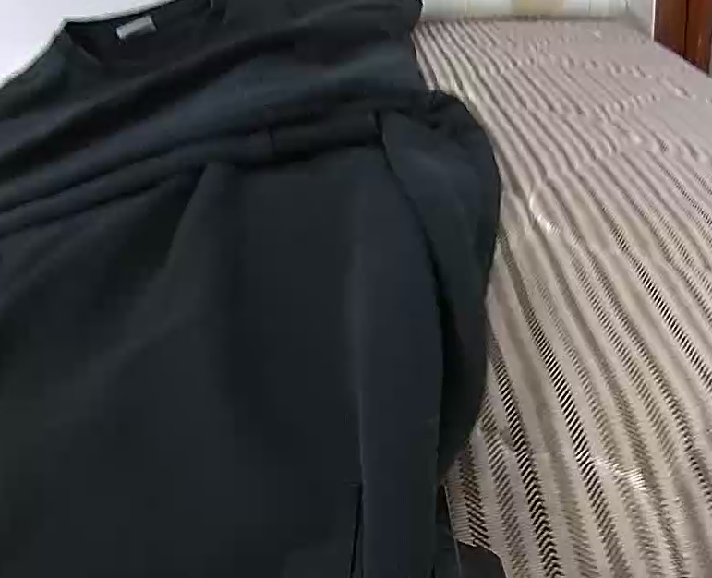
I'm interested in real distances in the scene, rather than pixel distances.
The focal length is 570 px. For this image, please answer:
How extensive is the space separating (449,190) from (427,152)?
0.042 meters

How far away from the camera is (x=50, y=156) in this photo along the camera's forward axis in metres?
0.308

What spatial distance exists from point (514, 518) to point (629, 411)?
0.046 m

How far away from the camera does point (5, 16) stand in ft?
1.647

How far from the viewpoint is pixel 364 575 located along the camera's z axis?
0.289 ft

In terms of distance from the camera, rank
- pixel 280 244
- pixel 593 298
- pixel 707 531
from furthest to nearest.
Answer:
pixel 280 244 → pixel 593 298 → pixel 707 531

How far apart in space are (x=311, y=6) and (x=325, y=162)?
292 millimetres

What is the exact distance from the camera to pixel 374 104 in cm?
28.2

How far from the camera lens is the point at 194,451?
145mm

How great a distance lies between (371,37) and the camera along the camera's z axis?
0.390m

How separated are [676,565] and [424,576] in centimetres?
6.6

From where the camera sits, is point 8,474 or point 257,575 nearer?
point 257,575

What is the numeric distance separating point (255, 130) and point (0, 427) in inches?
7.22

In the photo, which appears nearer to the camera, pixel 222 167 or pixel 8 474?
pixel 8 474

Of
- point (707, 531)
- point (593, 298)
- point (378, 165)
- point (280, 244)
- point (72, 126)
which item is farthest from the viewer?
point (72, 126)

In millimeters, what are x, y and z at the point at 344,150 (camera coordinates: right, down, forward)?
(-6, -64, 262)

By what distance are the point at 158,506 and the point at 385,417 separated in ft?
0.212

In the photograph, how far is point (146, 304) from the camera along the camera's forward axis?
0.191 meters

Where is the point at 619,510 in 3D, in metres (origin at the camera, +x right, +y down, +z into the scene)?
(0.063, 0.052, 0.119)

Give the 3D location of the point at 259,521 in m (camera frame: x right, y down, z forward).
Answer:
(-0.024, 0.056, 0.130)

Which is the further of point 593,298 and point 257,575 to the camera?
point 593,298

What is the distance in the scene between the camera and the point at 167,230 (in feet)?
0.745

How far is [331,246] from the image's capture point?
0.203m
